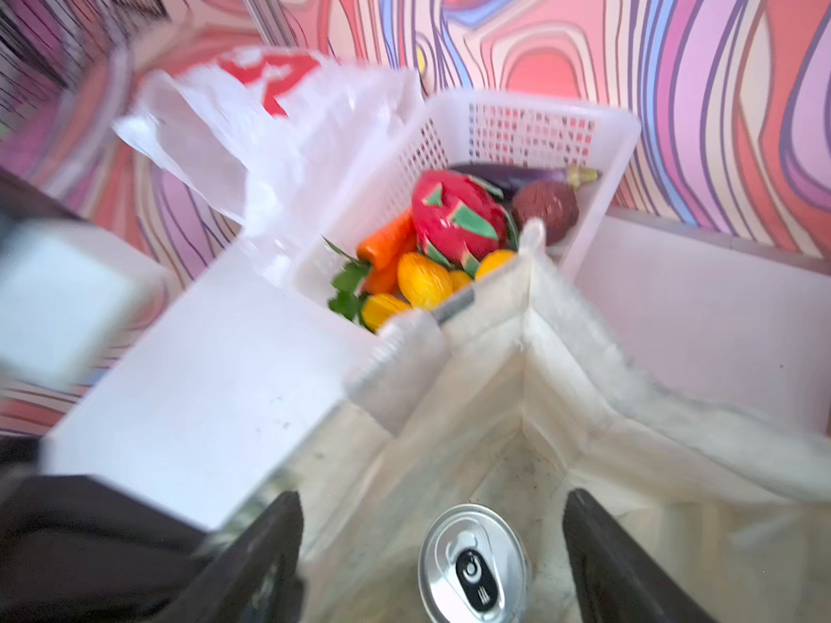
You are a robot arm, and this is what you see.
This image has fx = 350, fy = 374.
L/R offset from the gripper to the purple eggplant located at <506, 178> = Right 9.6 centimetres
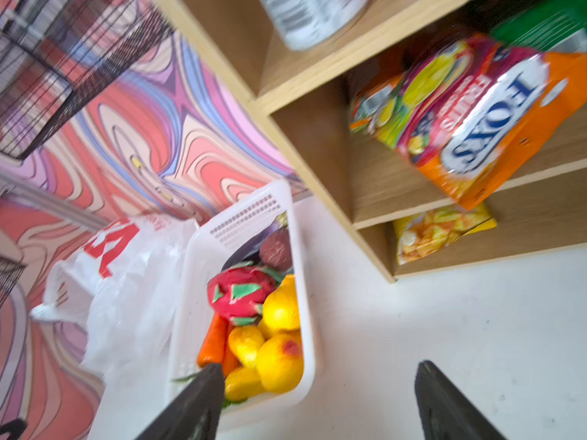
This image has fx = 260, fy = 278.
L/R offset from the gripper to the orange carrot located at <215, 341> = Left 17.6 centimetres
